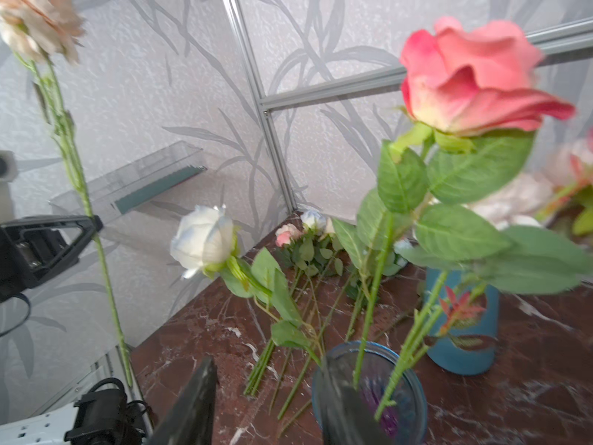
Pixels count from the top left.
point (276, 297) z-depth (mm): 243
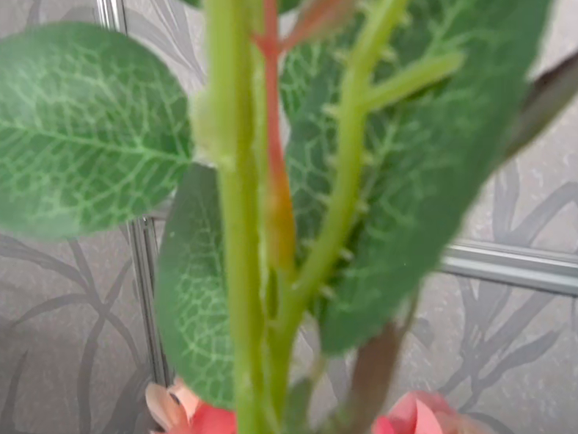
point (55, 377) z-depth (mm): 806
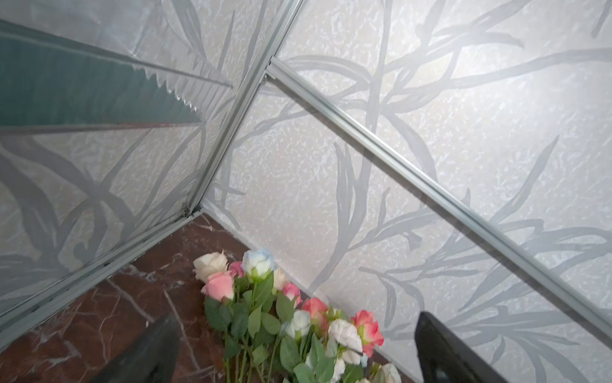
point (338, 185) z-depth (mm): 621
